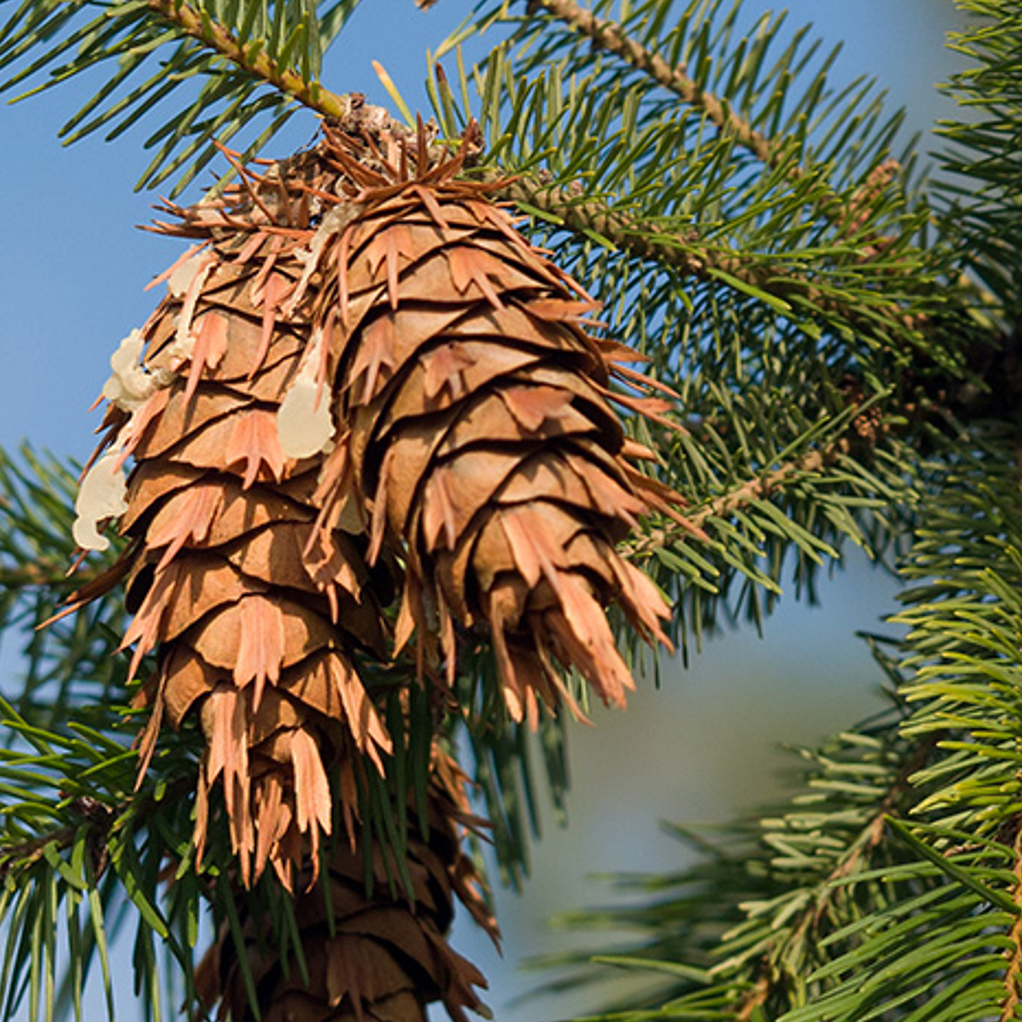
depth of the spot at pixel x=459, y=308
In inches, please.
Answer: 10.6 inches or so.
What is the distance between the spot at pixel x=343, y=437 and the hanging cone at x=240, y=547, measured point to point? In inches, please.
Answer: Just about 0.6 inches.
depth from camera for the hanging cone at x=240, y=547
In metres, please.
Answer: Roughly 0.270 metres.
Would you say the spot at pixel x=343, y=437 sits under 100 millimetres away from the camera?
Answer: No
